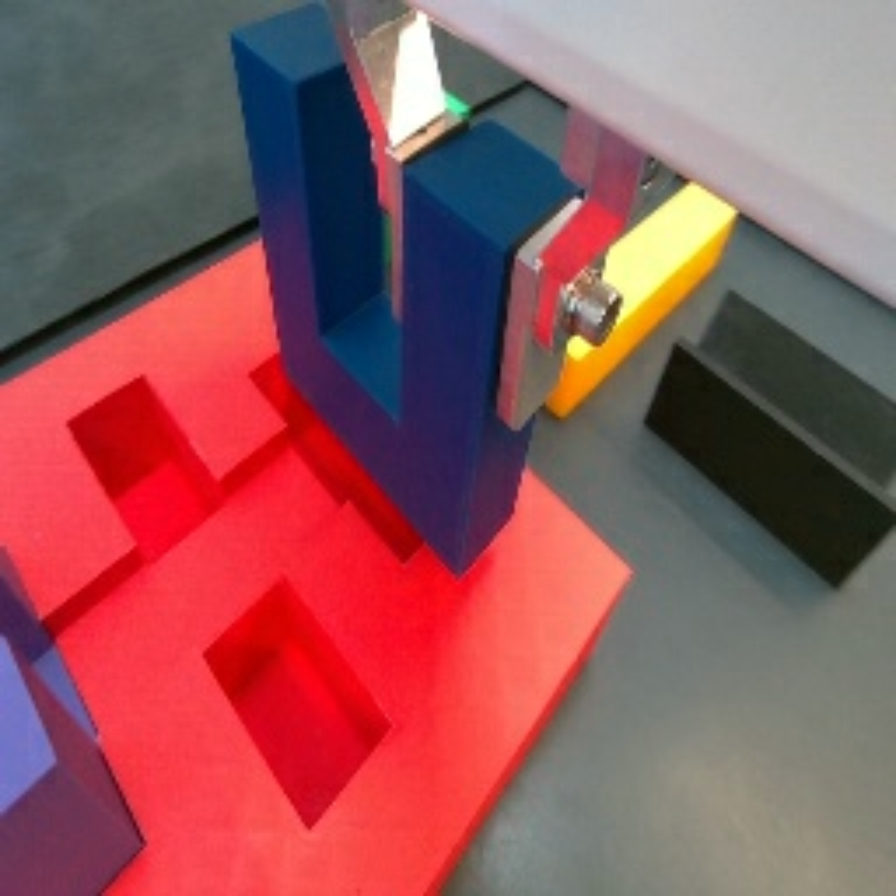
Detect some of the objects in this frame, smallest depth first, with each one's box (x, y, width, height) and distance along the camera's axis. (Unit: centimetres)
- purple block: [0, 637, 144, 259]; 12.4 cm
- red board with slots: [0, 245, 630, 651]; 22.4 cm
- yellow block: [546, 182, 189, 234]; 35.6 cm

